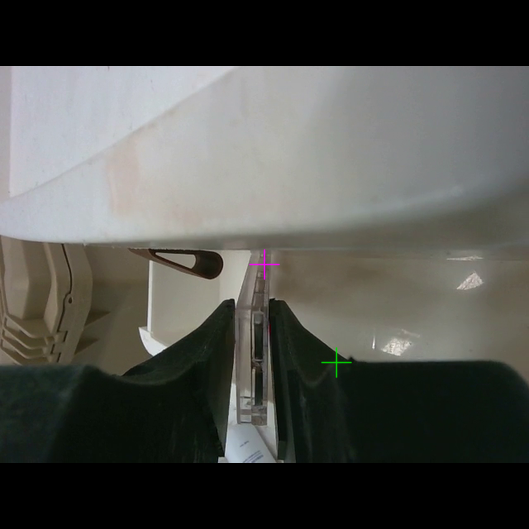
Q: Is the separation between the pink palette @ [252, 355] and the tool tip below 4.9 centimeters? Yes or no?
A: yes
